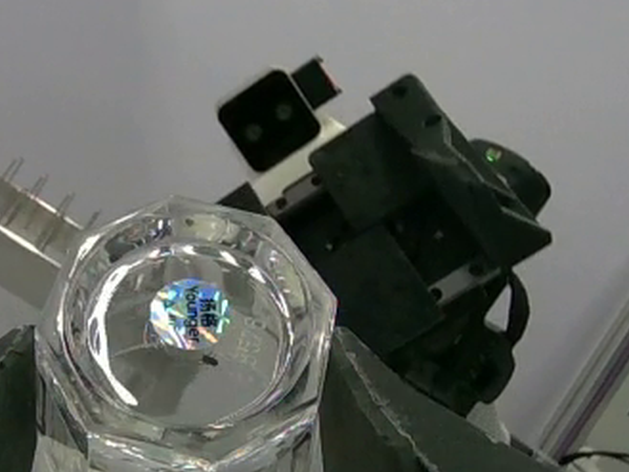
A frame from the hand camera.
Who is nearer to the camera, point [151, 343] or point [71, 4]? Use a full sentence. When point [151, 343] and point [71, 4] are compared by distance to the camera, the closer is point [151, 343].
Who is nearer to the camera, point [62, 150] or point [52, 404]? Use a full sentence. When point [62, 150] and point [52, 404] are compared by distance to the camera, the closer is point [52, 404].
Who is nearer to the camera, point [509, 153] or point [436, 461]? Use a full sentence. When point [509, 153] and point [436, 461] are compared by distance to the camera, the closer is point [436, 461].
If I'm looking through this camera, how far away is point [589, 325]? Tell me briefly. Point [589, 325] appears at a camera distance of 0.879 m.
Let me check the distance from point [62, 150] to point [71, 4]. Use a full sentence. Measured point to point, point [62, 150] and point [71, 4] are 0.155 m apart.
